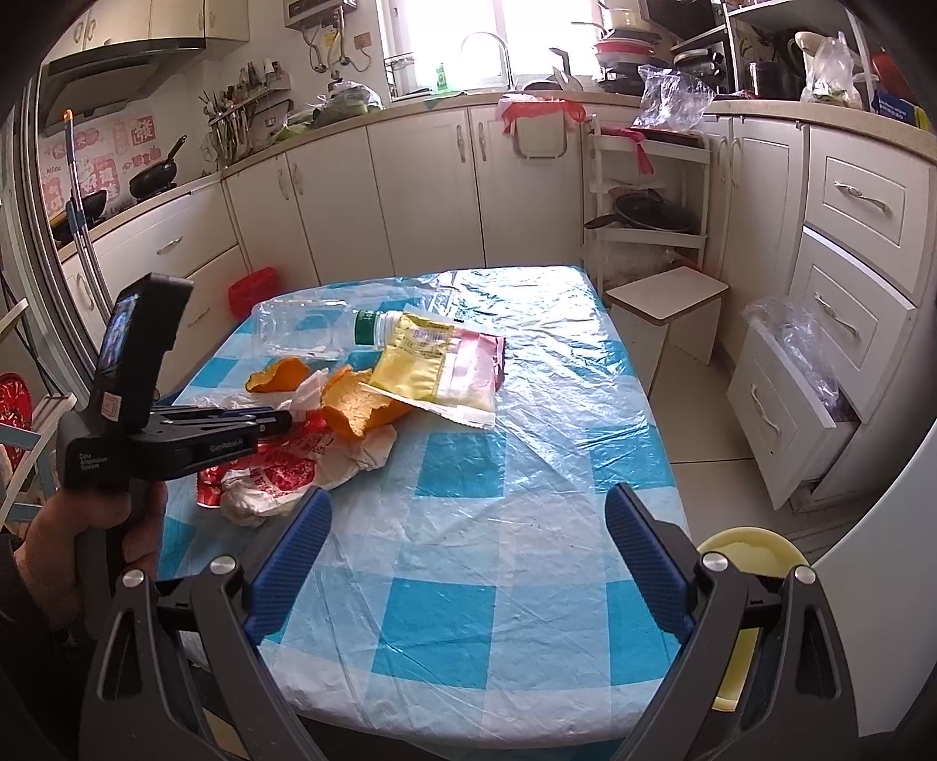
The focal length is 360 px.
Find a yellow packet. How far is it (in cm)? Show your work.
Position in the image: (408, 368)
Endpoints: (385, 348), (443, 365)
Size in pixels = sqrt((443 - 385)**2 + (365 - 348)**2) = 60 px
Real size ~ 5.0 cm
Distance = focal length * real size / size in pixels = 360 * 5.0 / 60 = 30.0 cm
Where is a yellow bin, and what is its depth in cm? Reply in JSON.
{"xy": [756, 551], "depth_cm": 30.2}
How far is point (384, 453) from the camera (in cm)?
23.9
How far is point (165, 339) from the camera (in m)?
0.13
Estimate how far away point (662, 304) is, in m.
0.70
